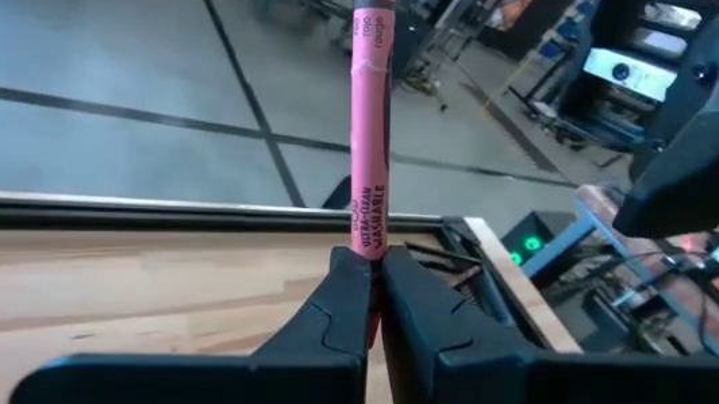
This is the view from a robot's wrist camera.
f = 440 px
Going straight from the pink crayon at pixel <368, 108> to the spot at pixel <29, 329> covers 36 centimeters.
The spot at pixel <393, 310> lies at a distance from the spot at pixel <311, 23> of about 431 centimeters.
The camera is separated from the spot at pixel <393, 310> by 8 centimeters.
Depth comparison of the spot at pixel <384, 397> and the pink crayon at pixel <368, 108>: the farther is the spot at pixel <384, 397>.
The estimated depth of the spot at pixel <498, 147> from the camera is 445 centimeters.
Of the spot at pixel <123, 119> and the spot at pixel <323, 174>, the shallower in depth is the spot at pixel <123, 119>.
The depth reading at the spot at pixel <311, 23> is 402 centimeters.
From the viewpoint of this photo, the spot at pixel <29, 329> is 32 centimeters away.
